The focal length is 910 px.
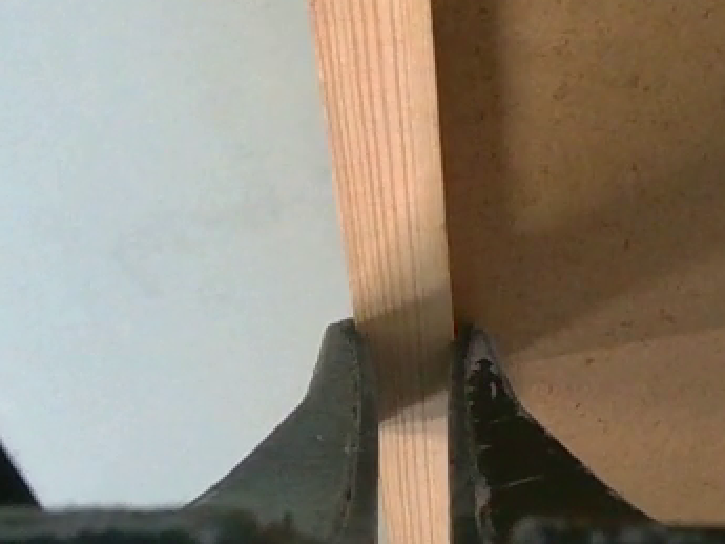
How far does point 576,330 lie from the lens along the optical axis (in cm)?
15.8

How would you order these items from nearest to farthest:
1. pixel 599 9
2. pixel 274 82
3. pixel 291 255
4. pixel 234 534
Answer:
pixel 234 534
pixel 599 9
pixel 274 82
pixel 291 255

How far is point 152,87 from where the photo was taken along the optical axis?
15.0 centimetres

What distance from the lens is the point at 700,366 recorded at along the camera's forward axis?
163mm

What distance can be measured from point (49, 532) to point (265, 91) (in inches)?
4.73

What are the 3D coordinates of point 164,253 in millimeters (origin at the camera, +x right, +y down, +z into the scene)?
(-36, -4, 170)

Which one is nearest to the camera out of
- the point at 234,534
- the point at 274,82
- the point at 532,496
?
the point at 234,534

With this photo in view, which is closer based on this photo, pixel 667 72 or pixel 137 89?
pixel 667 72

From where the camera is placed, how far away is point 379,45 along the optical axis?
0.114m

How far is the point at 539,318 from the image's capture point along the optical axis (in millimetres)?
156

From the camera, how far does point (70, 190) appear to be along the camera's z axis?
163 millimetres

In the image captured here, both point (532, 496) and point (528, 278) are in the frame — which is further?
point (528, 278)

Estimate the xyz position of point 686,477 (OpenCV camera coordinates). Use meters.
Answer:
(0.066, 0.042, 0.180)

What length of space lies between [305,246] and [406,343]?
0.039m

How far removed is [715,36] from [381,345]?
0.066 meters

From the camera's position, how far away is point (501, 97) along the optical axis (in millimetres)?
132

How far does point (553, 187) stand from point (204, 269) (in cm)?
6.8

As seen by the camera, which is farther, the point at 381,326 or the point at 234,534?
the point at 381,326

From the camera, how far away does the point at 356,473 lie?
3.55 inches

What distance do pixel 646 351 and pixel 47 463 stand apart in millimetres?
132

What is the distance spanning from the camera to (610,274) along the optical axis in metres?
0.151

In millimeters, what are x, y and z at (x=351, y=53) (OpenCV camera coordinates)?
(-1, -28, 115)

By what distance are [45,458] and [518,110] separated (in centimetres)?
13.4
